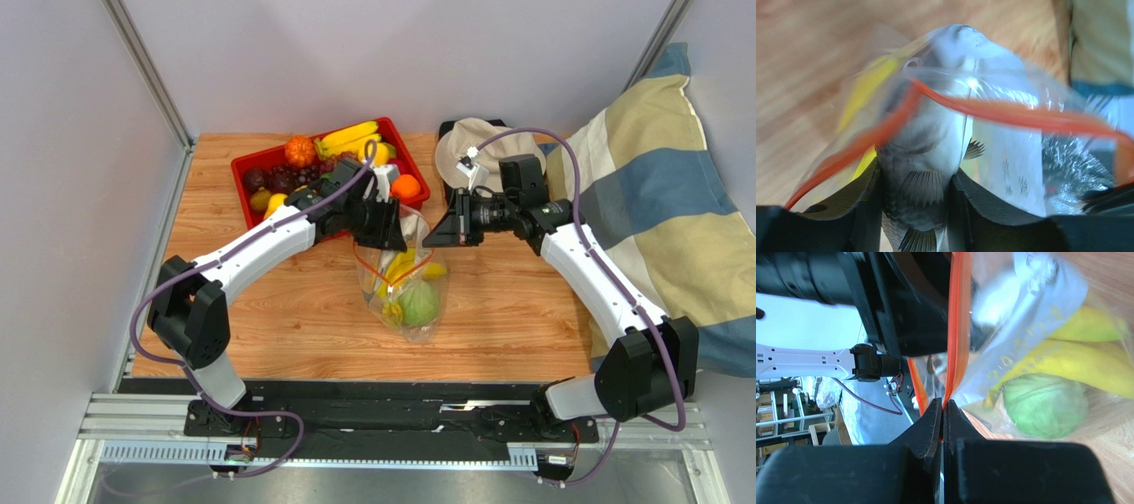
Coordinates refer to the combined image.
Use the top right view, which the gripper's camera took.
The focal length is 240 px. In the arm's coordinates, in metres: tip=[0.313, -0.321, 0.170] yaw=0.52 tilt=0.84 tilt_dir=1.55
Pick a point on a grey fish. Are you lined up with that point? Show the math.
Grey fish: at (922, 158)
Where the gripper would land if lowered vertically: (853, 127)
Error right in the picture ≈ -0.017 m (measured in the arm's xy plane; from this camera angle, the point appears right of the landing spot)
Error up in the picture ≈ 0.014 m (measured in the arm's xy plane; from this camera angle, the point appears below the landing spot)
Picture right, in the arm's axes = (cos(yaw), sin(yaw)) = (cos(0.52), sin(0.52)) = (0.868, 0.497)
Picture up, in the arm's axes = (-sin(yaw), cos(yaw)) = (-0.497, 0.868)
Move = error right · picture right + error up · picture up = -0.017 · (0.868, 0.497) + 0.014 · (-0.497, 0.868) = (-0.022, 0.004) m
Target = tip + move = (0.313, -0.321) + (-0.022, 0.004) = (0.291, -0.317) m
Distance to move = √((-0.022)² + 0.004²) = 0.022 m
Lined up (within 0.02 m)? 0.022 ≥ 0.02, so no
